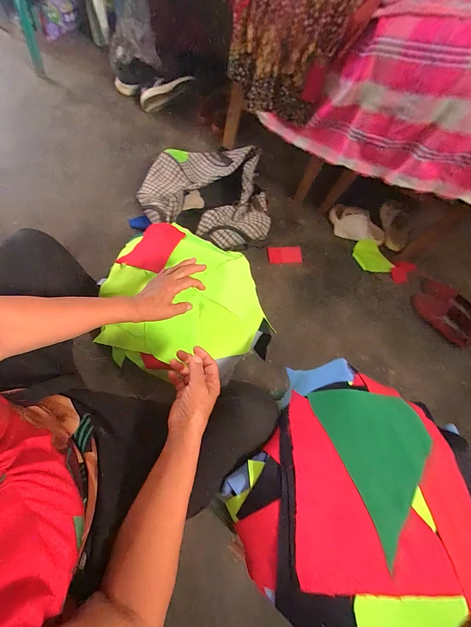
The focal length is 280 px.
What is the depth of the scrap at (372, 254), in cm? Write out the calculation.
Edge pixels: (359, 240), (385, 273)
Actual span ≈ 16.3 cm
Span in pixels = √((385 − 359)² + (273 − 240)²) = 42 px
Distance from the camera = focal length × actual span ÷ span in pixels = 280 × 16.3 ÷ 42 = 108.7 cm
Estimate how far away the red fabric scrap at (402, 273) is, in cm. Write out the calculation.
Edge pixels: (409, 262), (394, 282)
Actual span ≈ 9.6 cm
Span in pixels = √((409 − 394)² + (282 − 262)²) = 25 px
Distance from the camera = focal length × actual span ÷ span in pixels = 280 × 9.6 ÷ 25 = 107.5 cm
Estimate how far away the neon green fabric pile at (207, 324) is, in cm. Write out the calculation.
Edge pixels: (98, 333), (274, 332)
Actual span ≈ 38.5 cm
Span in pixels = √((274 − 98)² + (333 − 332)²) = 176 px
Distance from the camera = focal length × actual span ÷ span in pixels = 280 × 38.5 ÷ 176 = 61.2 cm
